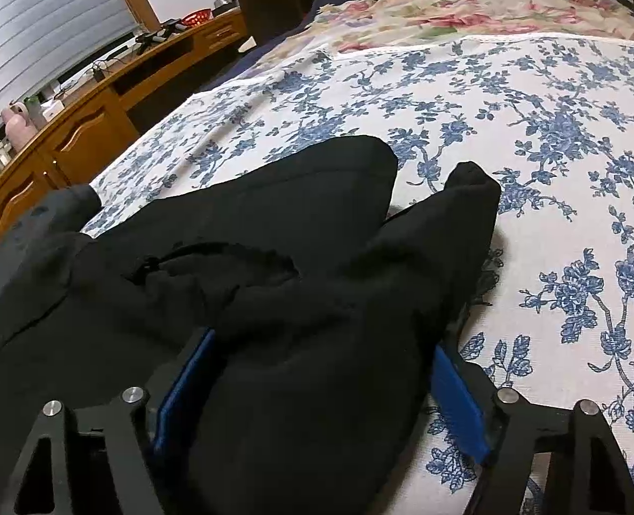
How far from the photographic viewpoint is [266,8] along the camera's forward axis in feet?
2.957

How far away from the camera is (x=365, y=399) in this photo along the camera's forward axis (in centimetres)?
9.0

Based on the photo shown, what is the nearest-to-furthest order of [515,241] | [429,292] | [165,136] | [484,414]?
[484,414] < [429,292] < [515,241] < [165,136]

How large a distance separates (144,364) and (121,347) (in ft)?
0.071

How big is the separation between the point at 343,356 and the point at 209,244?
107mm

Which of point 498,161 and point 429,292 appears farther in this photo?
point 498,161

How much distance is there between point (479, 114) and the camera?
0.214 meters

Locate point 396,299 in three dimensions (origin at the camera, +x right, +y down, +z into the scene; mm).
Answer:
(27, 15, 105)

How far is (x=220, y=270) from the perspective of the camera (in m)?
0.156

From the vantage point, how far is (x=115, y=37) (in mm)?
1078

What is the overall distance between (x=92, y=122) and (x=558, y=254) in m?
1.238

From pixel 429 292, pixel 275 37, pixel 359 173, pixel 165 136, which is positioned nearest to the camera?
pixel 429 292

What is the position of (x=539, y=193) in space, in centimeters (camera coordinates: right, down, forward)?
(12.9, -3.6, 14.6)

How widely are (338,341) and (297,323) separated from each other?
0.017 metres

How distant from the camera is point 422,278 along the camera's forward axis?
11.0 centimetres

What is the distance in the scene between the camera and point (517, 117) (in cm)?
19.5

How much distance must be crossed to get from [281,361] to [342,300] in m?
0.029

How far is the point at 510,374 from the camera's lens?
99 mm

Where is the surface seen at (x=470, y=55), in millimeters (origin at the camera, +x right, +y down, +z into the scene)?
(194, -254, 299)

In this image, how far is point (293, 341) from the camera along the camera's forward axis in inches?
4.17

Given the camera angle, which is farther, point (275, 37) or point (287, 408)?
point (275, 37)

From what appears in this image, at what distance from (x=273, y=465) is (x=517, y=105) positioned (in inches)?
11.58

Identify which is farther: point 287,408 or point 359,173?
point 359,173
